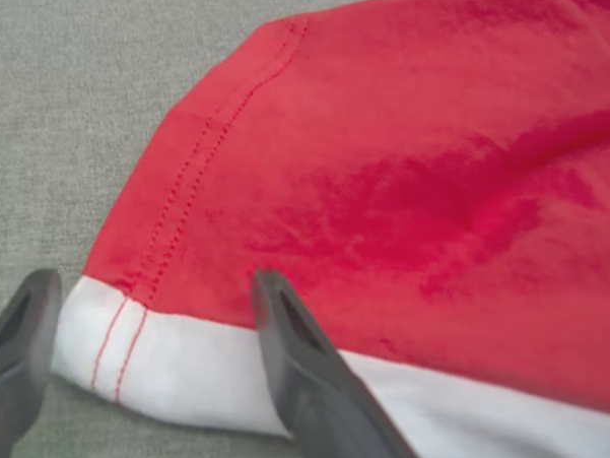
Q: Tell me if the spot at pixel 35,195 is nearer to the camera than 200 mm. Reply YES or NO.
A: YES
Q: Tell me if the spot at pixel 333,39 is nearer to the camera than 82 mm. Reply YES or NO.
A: NO
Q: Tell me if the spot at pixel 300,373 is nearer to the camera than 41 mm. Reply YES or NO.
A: NO
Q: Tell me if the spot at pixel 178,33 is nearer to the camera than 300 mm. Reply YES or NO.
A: YES
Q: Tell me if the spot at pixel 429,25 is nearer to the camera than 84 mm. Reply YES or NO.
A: NO
